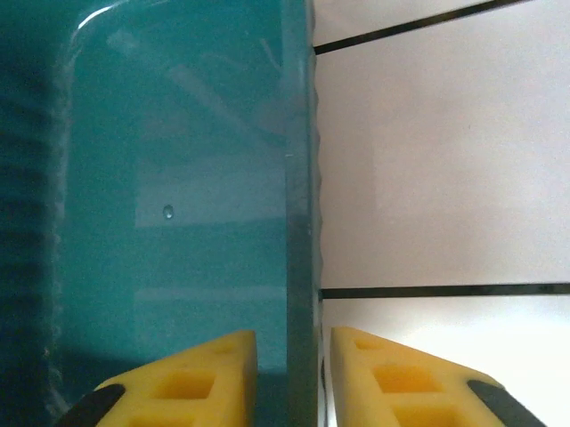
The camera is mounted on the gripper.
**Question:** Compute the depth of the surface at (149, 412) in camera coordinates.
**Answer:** 0.057 m

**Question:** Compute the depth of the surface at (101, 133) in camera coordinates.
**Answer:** 0.175 m

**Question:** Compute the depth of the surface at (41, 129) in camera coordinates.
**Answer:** 0.178 m

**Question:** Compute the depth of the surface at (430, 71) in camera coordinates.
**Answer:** 0.129 m

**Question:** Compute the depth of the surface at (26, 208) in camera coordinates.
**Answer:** 0.172 m

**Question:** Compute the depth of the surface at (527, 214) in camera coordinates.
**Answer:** 0.115 m

